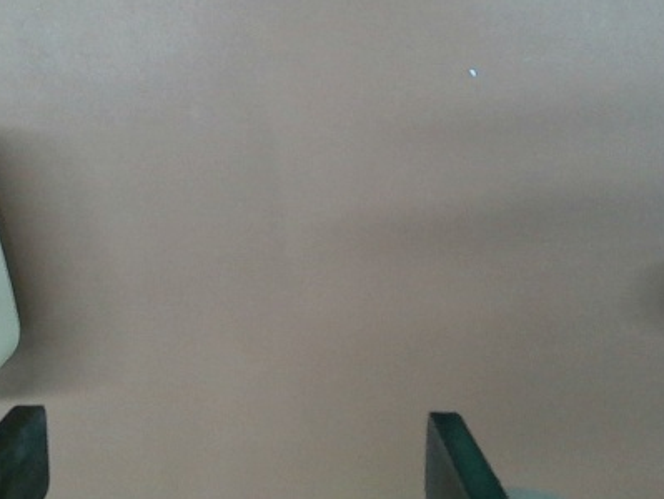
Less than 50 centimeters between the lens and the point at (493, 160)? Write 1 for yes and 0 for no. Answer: 0
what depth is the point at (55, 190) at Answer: About 59.0 centimeters
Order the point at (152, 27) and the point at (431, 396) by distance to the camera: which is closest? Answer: The point at (152, 27)
